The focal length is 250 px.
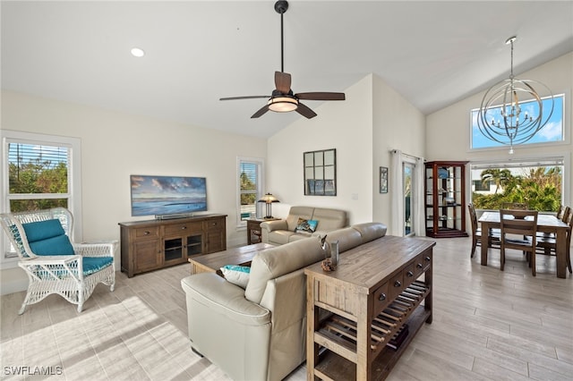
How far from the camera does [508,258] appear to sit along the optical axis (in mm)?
4484

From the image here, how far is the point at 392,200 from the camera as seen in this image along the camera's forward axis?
16.5 feet

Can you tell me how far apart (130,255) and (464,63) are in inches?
256

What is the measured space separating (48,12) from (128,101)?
63.8 inches

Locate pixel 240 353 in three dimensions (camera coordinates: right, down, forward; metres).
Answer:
(-0.31, 1.10, 1.68)

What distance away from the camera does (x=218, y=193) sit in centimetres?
547

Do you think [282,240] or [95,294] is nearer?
[95,294]

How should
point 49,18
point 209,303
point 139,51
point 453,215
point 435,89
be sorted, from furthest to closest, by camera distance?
point 453,215
point 435,89
point 139,51
point 49,18
point 209,303

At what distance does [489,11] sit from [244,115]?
3989 mm

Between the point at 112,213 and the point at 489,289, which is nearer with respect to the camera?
the point at 489,289

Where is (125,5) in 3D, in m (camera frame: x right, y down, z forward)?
(-1.53, -1.76, 2.38)

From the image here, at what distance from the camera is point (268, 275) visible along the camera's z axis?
162cm

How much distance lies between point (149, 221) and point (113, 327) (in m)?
2.03

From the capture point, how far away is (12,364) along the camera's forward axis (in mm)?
1979

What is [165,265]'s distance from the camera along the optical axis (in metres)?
4.24

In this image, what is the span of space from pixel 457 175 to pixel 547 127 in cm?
192

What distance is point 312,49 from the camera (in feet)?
11.4

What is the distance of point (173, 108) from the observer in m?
4.36

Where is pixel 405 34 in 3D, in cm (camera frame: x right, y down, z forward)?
(159, -209, 334)

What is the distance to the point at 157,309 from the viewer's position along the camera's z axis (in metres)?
2.86

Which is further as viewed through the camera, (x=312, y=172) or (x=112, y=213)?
(x=312, y=172)

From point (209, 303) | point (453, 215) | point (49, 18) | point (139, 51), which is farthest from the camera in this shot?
point (453, 215)

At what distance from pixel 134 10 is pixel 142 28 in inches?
8.8
